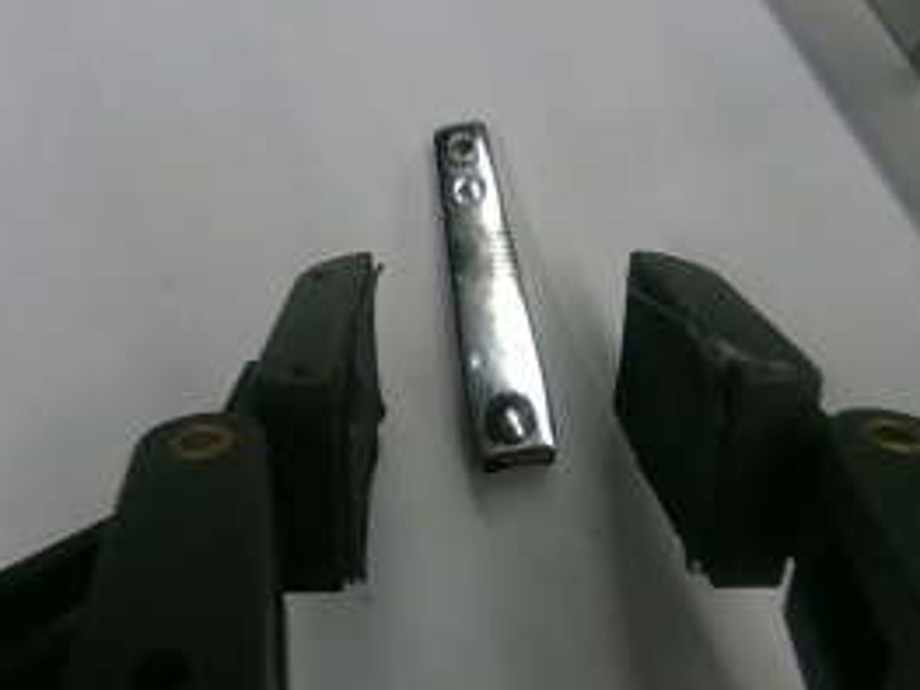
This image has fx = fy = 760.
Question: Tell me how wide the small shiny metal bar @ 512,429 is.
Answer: about 1.0cm

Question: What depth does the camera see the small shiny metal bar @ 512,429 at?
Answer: about 11.0cm

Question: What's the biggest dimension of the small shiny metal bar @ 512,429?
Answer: about 5.5cm

